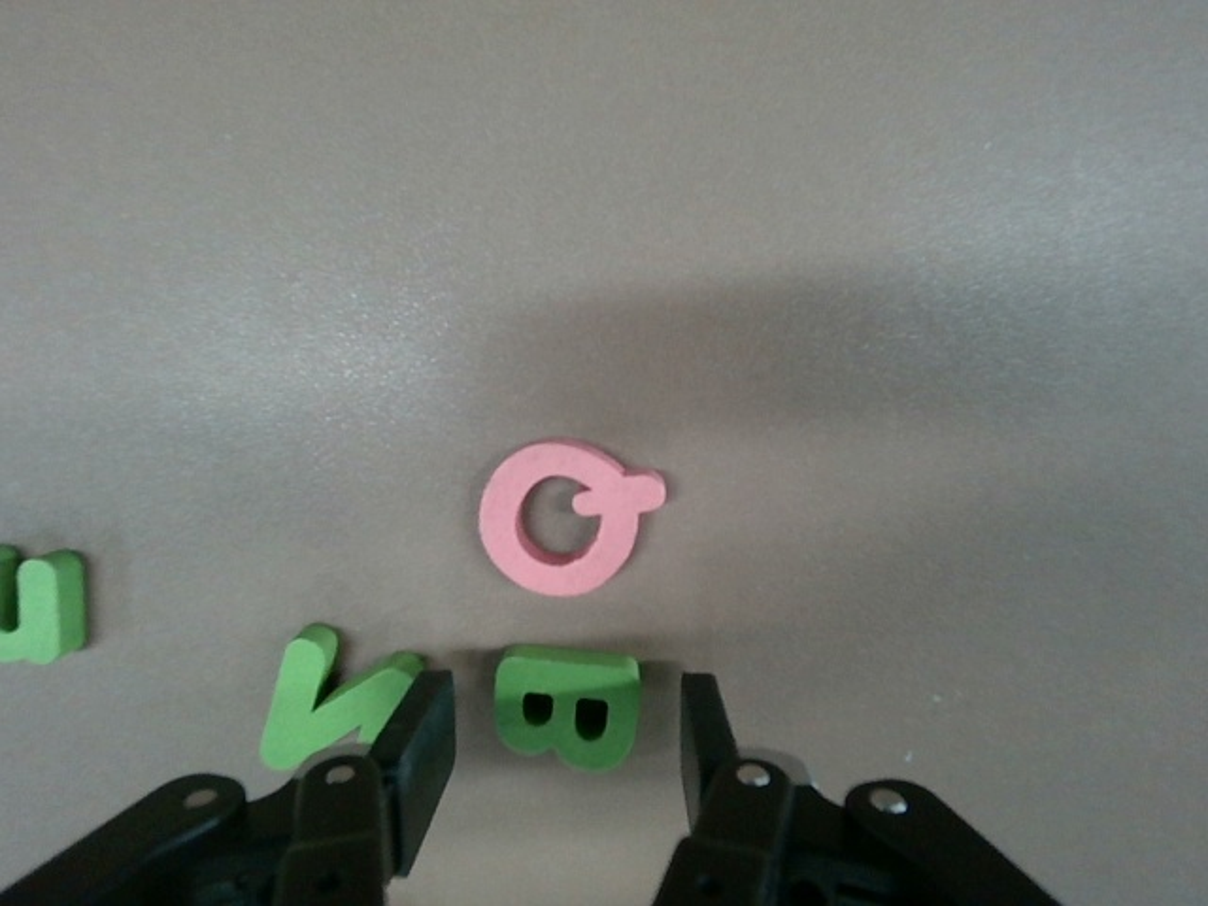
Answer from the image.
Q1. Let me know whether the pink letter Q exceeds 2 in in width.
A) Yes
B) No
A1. B

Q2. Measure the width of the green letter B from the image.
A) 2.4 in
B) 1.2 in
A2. B

